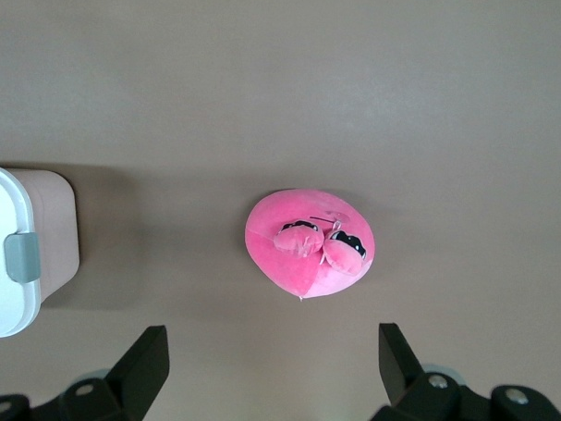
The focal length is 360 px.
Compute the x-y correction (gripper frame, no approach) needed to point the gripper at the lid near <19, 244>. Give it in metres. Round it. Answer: left 0.34 metres, then down 0.03 metres
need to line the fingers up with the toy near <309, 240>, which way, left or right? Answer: right
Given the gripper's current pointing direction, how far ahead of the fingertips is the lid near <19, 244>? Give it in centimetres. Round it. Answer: approx. 29 centimetres
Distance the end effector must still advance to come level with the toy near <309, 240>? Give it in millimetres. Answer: approx. 250 millimetres
